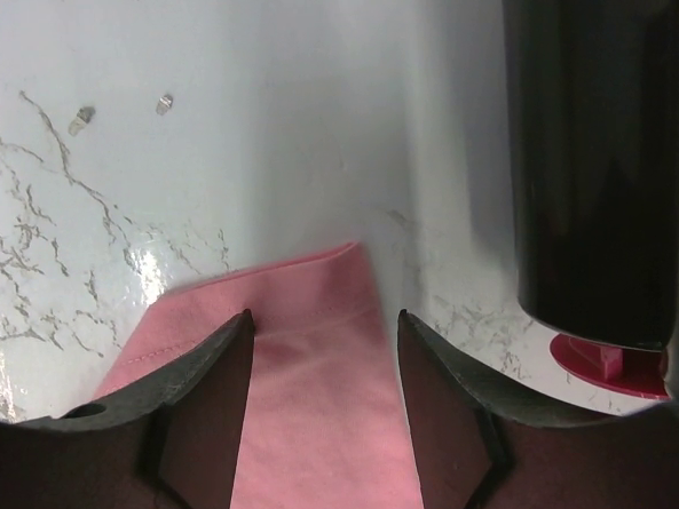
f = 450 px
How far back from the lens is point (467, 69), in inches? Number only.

5.6

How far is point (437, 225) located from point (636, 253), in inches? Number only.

2.5

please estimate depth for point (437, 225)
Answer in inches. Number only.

6.0

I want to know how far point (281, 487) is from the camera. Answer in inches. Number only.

6.5

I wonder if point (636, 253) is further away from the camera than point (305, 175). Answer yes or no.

No.

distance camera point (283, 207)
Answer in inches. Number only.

5.8

